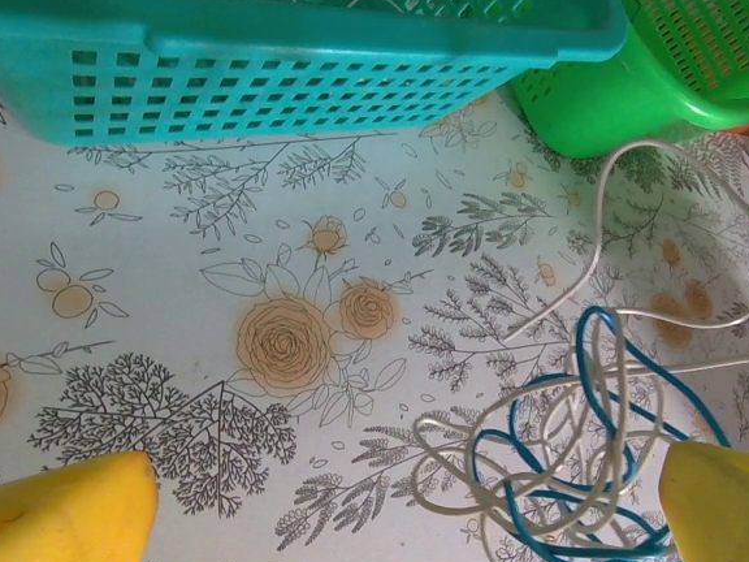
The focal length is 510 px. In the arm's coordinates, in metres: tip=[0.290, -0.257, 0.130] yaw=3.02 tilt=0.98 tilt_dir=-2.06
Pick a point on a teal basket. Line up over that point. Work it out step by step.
Teal basket: pixel (96, 59)
Spot straight below the gripper: (261, 499)
Offset right in the picture ~ -0.074 m
Offset up in the picture ~ 0.106 m
Picture right, in the arm's axes = (cos(yaw), sin(yaw)) = (cos(3.02), sin(3.02)) = (-0.993, 0.121)
Picture up, in the arm's axes = (-sin(yaw), cos(yaw)) = (-0.121, -0.993)
Move = offset right * picture right + offset up * picture up = -0.074 * (-0.993, 0.121) + 0.106 * (-0.121, -0.993) = (0.061, -0.114) m
Goal = tip + move = (0.290, -0.257) + (0.061, -0.114) = (0.351, -0.371) m
Distance to move = sqrt(0.061**2 + (-0.114)**2) = 0.129 m
Lined up to begin with (within 0.02 m)? 0.129 >= 0.02, so no
